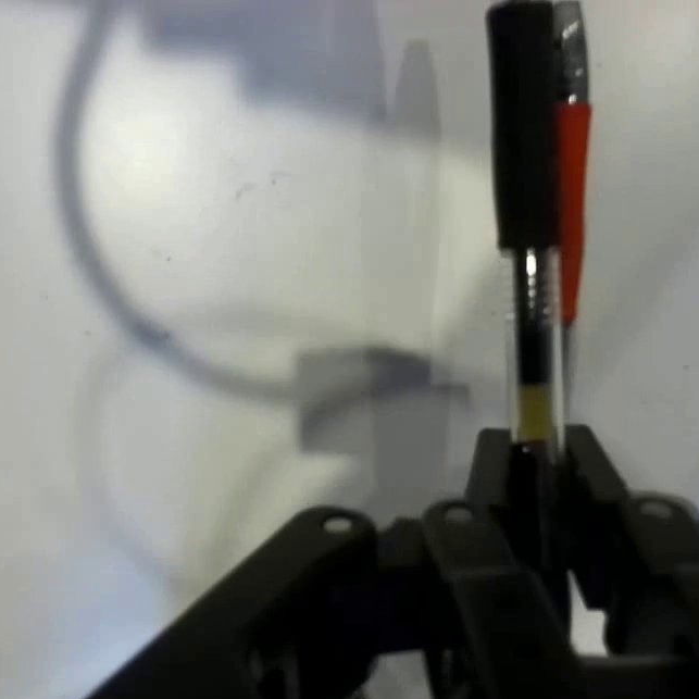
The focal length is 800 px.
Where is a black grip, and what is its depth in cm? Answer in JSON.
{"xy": [515, 137], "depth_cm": 13.8}
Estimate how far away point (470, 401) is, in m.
0.209
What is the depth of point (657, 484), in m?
0.224
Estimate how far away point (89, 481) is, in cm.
20.8
